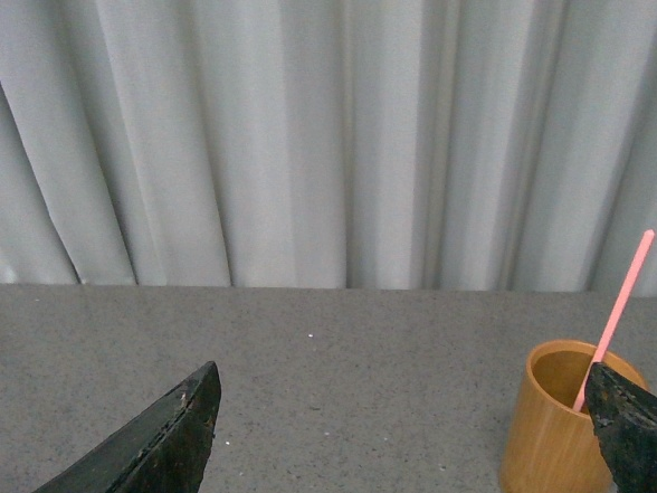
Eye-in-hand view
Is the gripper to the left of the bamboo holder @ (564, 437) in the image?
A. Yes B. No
A. Yes

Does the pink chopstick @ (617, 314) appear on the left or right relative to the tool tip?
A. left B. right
B. right

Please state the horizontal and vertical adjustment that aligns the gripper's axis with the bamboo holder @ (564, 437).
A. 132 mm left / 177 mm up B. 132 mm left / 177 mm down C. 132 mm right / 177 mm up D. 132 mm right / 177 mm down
D. 132 mm right / 177 mm down

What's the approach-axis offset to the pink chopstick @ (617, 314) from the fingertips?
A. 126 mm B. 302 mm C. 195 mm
C. 195 mm

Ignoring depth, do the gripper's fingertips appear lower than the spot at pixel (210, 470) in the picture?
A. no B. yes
A. no

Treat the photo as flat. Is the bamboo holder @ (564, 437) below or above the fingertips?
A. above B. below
B. below

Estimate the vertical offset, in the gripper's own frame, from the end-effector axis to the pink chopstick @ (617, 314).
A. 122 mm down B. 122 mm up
A. 122 mm down

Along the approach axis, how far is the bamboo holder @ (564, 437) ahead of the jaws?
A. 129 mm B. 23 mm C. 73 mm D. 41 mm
A. 129 mm

